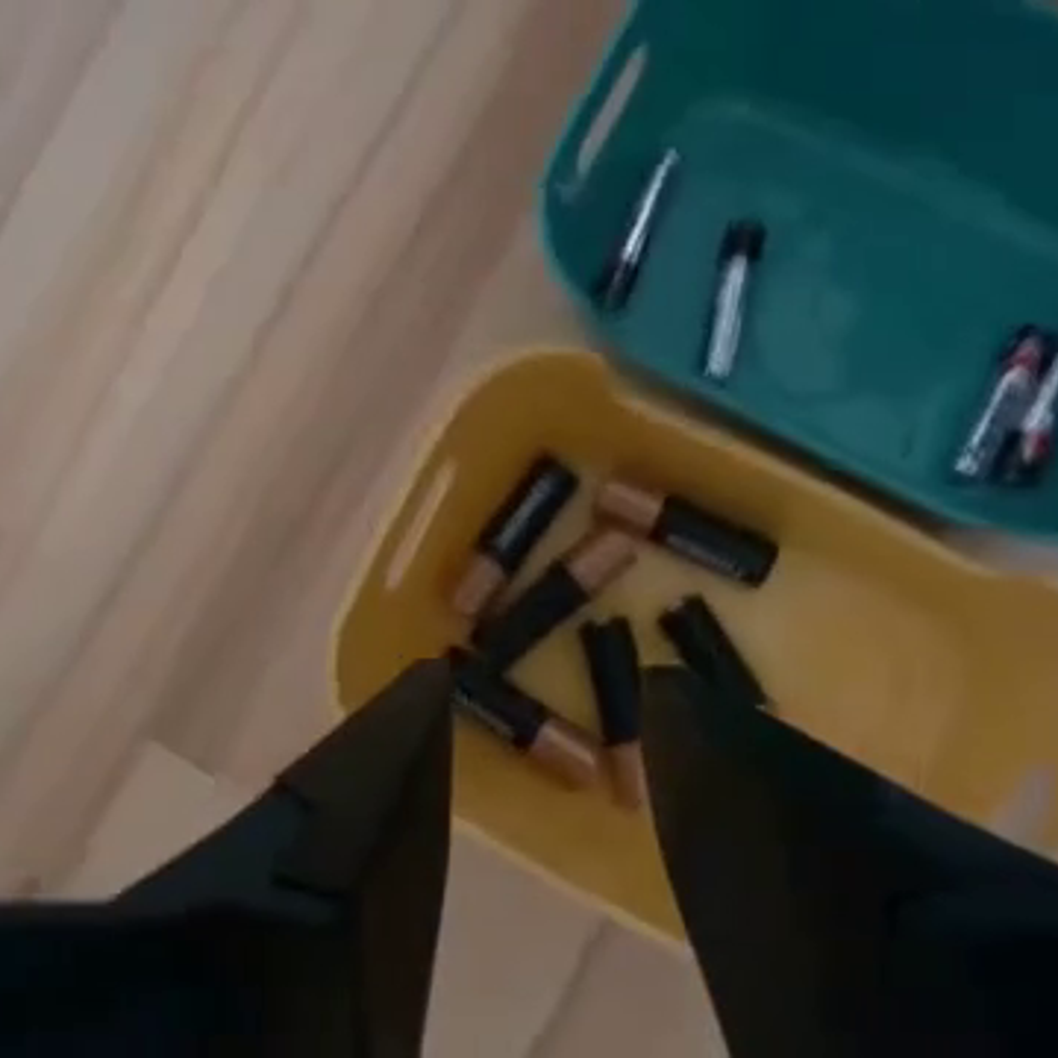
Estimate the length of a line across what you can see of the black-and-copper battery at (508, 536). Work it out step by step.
True size ≈ 4.7 cm
Endpoints: (455, 610), (561, 465)
Size in the image = √((561 - 455)² + (610 - 465)²) = 180 px
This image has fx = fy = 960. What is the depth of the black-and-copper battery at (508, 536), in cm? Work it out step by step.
Distance from the camera = focal length × true size / size in the image = 960 × 4.7 / 180 = 25.1 cm
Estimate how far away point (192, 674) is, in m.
0.270
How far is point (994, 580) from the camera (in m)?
0.208
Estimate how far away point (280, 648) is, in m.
0.268
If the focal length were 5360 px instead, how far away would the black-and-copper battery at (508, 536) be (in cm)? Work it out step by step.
Distance from the camera = focal length × true size / size in the image = 5360 × 4.7 / 180 = 140.0 cm
